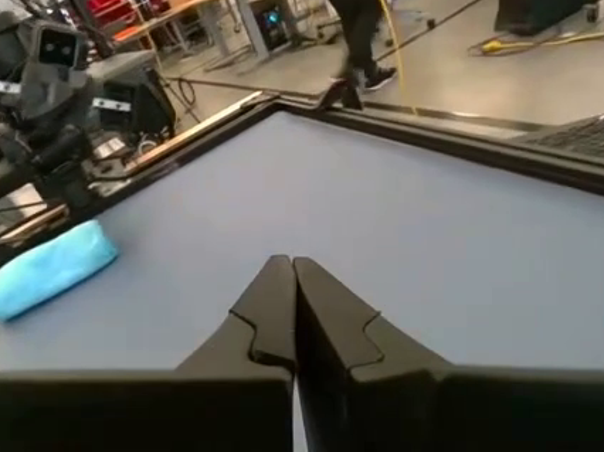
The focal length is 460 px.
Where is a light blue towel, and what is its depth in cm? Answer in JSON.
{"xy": [71, 258], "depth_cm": 53.0}
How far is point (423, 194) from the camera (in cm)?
45.4
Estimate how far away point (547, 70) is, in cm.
216.1
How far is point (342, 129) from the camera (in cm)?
66.4
